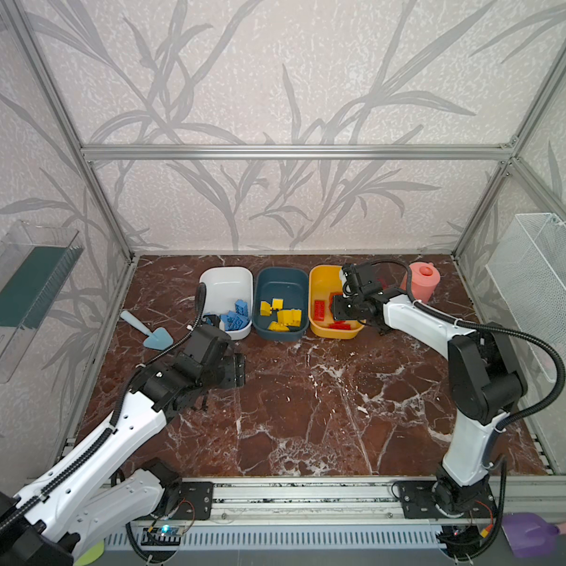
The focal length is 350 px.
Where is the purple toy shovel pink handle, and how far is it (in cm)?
(529, 536), 70.2 cm
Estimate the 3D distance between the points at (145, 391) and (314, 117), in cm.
77.7
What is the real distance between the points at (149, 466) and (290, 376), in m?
0.404
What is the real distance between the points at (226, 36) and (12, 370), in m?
0.799
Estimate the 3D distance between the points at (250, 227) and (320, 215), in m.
0.241
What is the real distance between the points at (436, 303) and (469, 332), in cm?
59.0
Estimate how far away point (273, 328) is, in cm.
100.9
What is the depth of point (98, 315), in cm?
109.1
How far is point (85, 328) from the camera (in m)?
1.019
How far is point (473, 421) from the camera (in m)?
0.523
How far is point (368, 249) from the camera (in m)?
1.291
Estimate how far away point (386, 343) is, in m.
1.002
